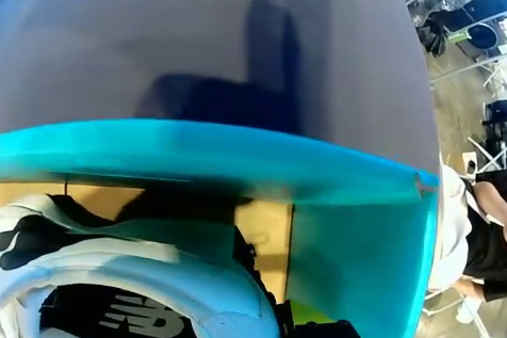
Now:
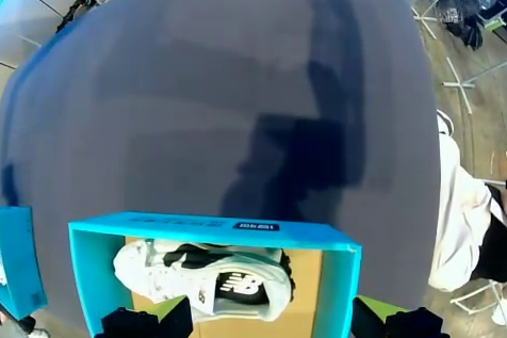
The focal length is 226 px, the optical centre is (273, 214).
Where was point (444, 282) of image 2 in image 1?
[444, 279]
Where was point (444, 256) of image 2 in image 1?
[447, 246]
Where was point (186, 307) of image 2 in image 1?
on the gripper
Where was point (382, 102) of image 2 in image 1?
[369, 39]
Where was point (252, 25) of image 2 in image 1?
out of view
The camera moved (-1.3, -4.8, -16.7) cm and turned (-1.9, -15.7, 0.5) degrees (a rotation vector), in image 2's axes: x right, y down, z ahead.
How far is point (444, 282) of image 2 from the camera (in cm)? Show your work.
Match in image 1: (444, 279)
Lens distortion: too large to triangulate
Depth ≈ 37.2 cm
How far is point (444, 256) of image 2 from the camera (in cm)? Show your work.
Match in image 1: (447, 246)
Lens distortion: too large to triangulate
Depth ≈ 36.0 cm
